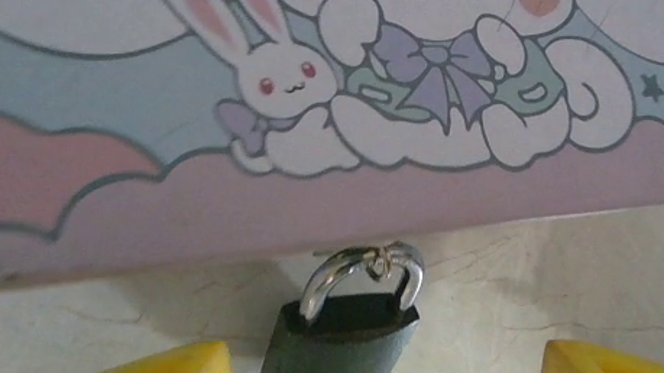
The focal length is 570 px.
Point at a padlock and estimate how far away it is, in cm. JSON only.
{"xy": [337, 344], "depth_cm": 12.1}
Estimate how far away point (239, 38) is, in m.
0.075
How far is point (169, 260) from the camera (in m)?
0.067
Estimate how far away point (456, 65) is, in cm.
8.9
